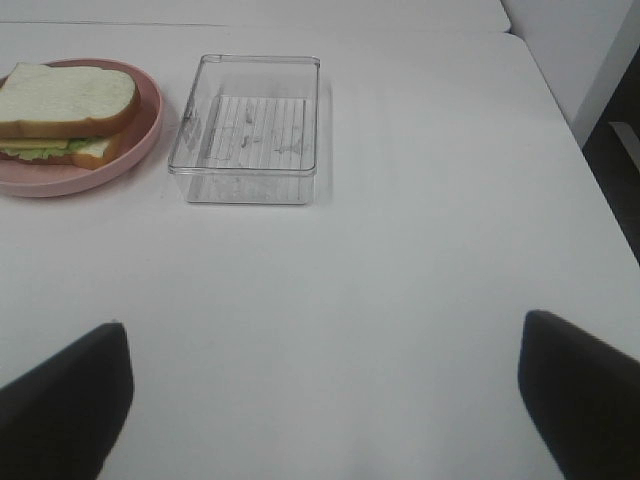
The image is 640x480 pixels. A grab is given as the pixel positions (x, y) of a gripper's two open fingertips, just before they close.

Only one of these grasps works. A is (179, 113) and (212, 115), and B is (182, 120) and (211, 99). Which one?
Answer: A

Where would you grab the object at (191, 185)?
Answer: [[178, 123], [207, 125]]

